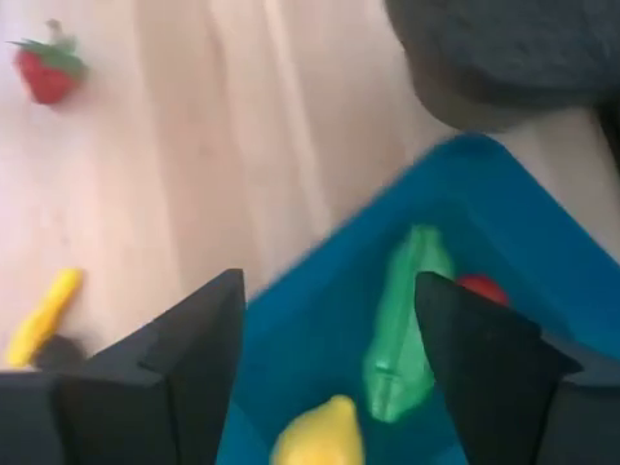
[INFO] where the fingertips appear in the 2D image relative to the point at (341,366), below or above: above
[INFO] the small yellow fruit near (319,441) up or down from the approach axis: down
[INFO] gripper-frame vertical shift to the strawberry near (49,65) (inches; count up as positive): 2.4
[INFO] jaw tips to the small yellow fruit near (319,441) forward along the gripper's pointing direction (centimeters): 5.2
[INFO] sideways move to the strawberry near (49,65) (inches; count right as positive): -6.2
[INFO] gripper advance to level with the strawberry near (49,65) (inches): 7.1
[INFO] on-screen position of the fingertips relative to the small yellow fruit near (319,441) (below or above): above
